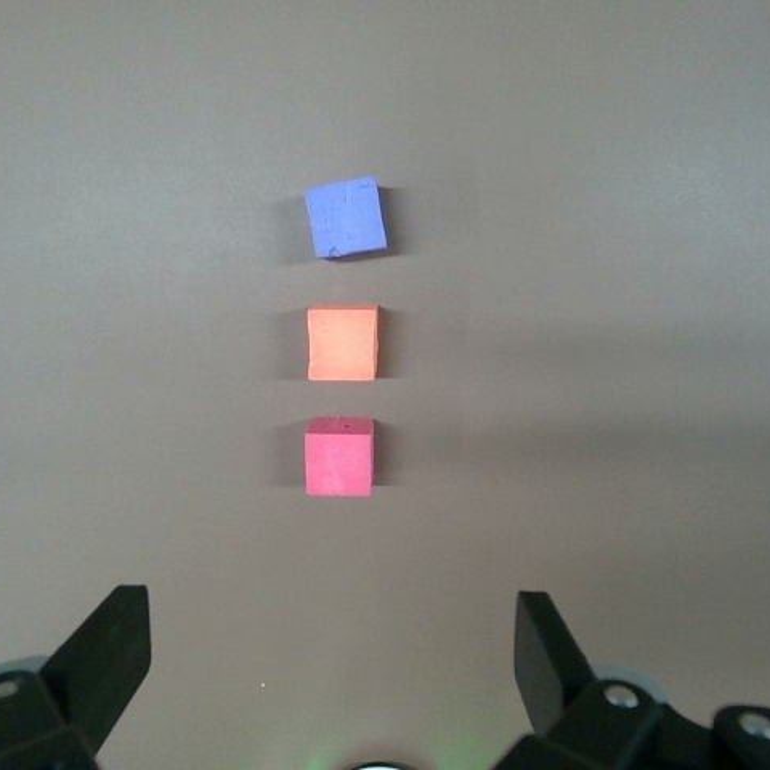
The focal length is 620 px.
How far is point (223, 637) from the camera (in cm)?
67.0
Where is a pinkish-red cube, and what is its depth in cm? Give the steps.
Position in the image: (337, 441)
Edges: (339, 417), (339, 494)
Apparent size = 494 − 417 = 77 px
True size ≈ 7.3 cm
Depth = focal length × true size ÷ apparent size = 620 × 7.3 ÷ 77 = 58.8 cm
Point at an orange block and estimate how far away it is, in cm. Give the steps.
Position in the image: (344, 329)
Edges: (343, 305), (343, 379)
Apparent size = 379 − 305 = 74 px
True size ≈ 6.5 cm
Depth = focal length × true size ÷ apparent size = 620 × 6.5 ÷ 74 = 54.5 cm
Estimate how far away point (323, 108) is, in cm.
56.4
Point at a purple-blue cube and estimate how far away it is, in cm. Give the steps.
Position in the image: (344, 209)
Edges: (339, 181), (352, 254)
Apparent size = √((352 − 339)² + (254 − 181)²) = 74 px
True size ≈ 6.1 cm
Depth = focal length × true size ÷ apparent size = 620 × 6.1 ÷ 74 = 51.1 cm
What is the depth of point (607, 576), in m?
0.640
